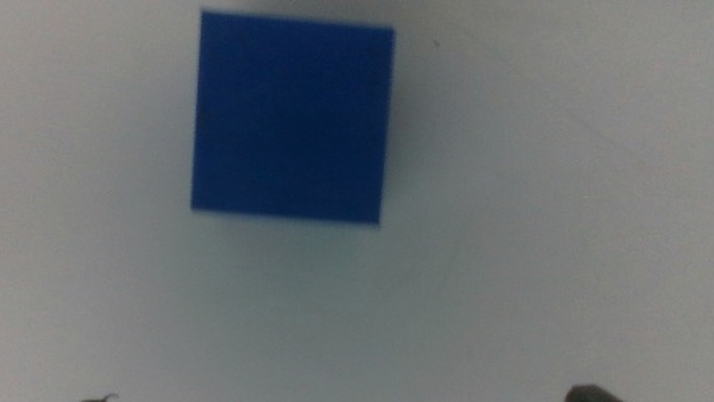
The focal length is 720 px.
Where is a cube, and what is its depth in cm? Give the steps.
Pixel: (295, 115)
Edges: (282, 218), (298, 19)
Span in the image = √((298 - 282)² + (218 - 19)²) = 200 px
Actual span ≈ 4.9 cm
Distance = focal length · actual span / span in the image = 720 · 4.9 / 200 = 17.6 cm
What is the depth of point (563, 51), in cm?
23.2
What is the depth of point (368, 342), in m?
0.242
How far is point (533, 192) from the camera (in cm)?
23.6
